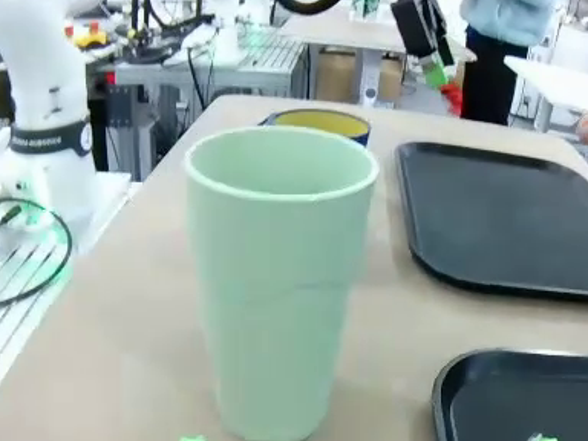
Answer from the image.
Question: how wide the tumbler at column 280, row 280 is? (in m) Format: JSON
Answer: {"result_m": 0.071}

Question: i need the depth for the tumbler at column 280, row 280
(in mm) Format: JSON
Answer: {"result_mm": 230}

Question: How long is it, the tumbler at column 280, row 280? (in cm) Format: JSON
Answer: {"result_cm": 17.1}

